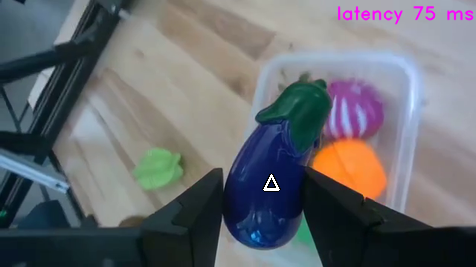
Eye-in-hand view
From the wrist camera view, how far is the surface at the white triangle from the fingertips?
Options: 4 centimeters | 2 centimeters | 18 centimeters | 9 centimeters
2 centimeters
